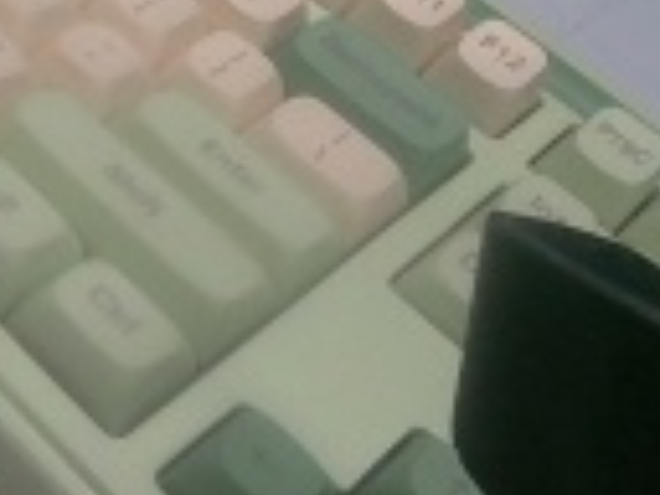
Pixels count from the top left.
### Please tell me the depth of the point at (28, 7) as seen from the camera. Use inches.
7.3

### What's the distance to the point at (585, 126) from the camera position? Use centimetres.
22.0

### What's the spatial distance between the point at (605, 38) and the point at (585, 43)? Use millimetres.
9

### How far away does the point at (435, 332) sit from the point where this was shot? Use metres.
0.185

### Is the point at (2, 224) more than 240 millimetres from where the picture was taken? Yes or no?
No.

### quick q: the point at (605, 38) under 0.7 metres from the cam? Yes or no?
Yes.

